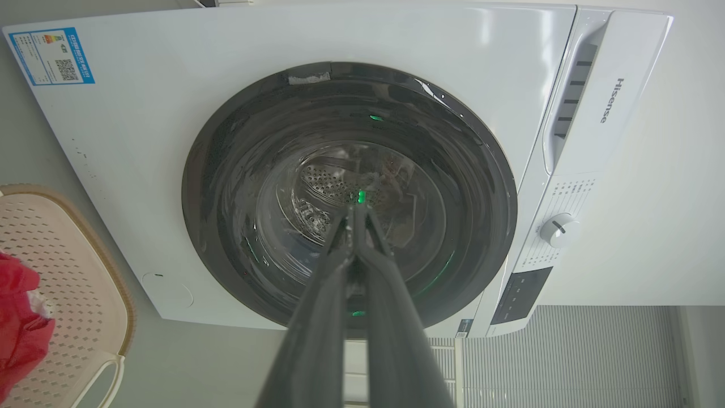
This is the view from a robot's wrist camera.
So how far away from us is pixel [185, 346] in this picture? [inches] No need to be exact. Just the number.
29

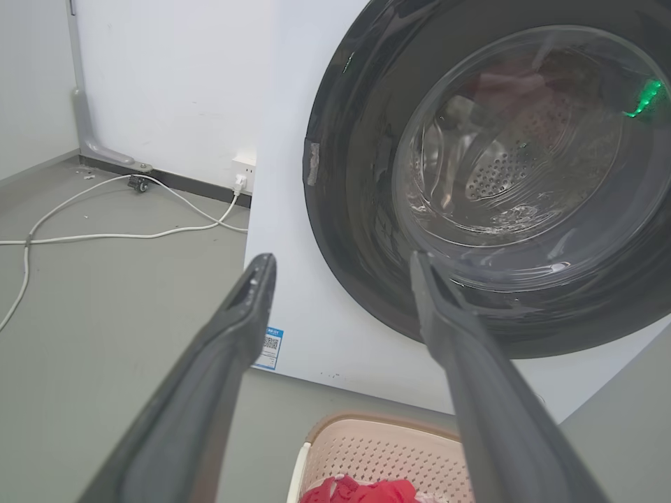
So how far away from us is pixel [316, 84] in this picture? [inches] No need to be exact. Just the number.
14

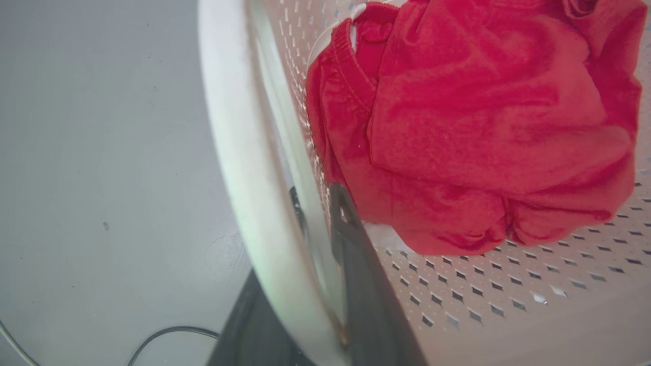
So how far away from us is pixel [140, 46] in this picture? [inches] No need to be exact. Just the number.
15

